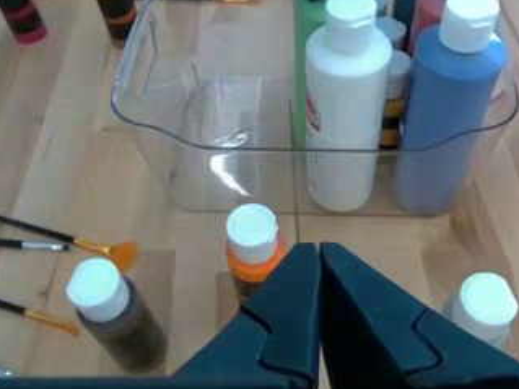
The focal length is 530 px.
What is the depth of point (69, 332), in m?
0.35
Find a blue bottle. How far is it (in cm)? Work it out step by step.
Position in the image: (459, 54)
Opposite edges: (411, 89), (483, 114)
Apparent span = √((483 - 411)² + (114 - 89)²) = 76 px
Real span ≈ 4.3 cm
Depth = focal length × real span / apparent span = 530 × 4.3 / 76 = 30.0 cm
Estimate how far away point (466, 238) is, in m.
0.38
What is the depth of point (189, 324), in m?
0.35
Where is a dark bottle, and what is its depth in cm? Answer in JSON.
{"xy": [114, 314], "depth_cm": 26.7}
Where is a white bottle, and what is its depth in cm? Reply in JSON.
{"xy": [347, 46], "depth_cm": 28.1}
